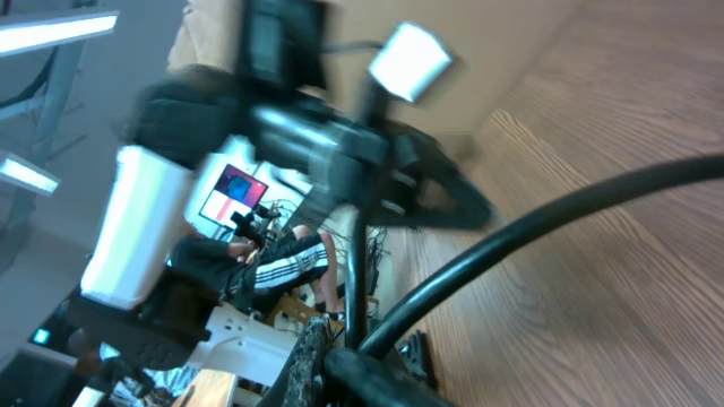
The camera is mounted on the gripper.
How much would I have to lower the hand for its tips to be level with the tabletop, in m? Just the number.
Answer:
0.37
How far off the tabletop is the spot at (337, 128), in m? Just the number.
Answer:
0.38
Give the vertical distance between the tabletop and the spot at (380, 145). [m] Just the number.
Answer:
0.35
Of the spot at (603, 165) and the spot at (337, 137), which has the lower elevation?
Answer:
spot at (603, 165)
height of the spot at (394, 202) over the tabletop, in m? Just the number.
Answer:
0.32
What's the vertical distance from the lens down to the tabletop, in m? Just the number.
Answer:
0.42
